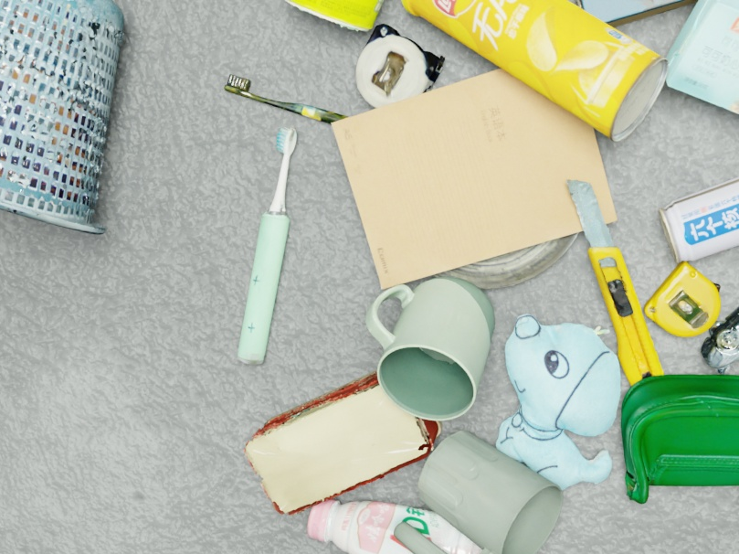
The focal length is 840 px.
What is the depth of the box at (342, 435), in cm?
77.7
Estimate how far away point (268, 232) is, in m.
0.764
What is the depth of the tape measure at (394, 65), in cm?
72.1
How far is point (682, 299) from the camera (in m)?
0.707
